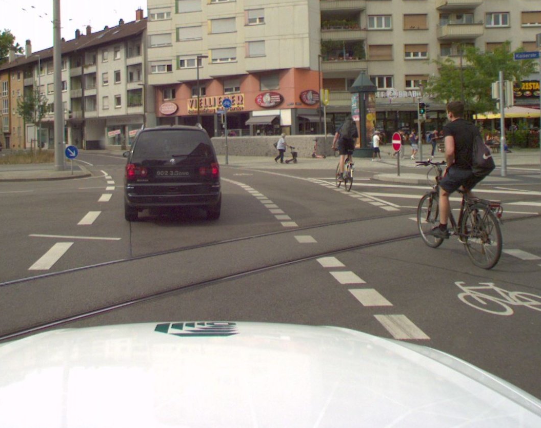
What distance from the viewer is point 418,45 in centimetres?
4655

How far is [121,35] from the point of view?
5216 cm

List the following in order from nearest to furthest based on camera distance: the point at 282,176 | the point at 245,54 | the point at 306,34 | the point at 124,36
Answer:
the point at 282,176
the point at 306,34
the point at 245,54
the point at 124,36

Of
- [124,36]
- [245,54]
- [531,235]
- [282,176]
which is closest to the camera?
[531,235]

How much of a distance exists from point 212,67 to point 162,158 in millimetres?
38588

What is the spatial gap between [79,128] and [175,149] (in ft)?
196

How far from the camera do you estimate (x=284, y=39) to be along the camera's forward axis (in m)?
41.1

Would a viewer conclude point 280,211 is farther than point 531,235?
Yes

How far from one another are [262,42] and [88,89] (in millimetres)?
27501

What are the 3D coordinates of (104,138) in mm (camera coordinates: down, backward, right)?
(-9360, -61333, -21616)

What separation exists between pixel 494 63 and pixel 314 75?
48.0 ft

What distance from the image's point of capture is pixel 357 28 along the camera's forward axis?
44425 millimetres

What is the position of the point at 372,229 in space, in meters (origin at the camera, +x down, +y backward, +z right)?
(0.20, -8.30, 1.52)

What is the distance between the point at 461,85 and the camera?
1355 inches

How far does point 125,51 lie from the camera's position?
52.6 metres

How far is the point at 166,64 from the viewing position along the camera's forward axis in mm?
49340

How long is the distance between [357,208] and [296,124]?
32.5m

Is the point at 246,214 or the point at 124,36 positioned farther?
the point at 124,36

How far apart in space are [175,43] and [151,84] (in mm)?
4988

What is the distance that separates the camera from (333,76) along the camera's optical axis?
47.4 meters

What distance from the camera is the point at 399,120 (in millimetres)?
50398

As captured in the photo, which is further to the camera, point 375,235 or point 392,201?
point 392,201

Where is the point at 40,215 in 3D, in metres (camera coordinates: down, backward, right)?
(0.06, -9.28, -4.52)
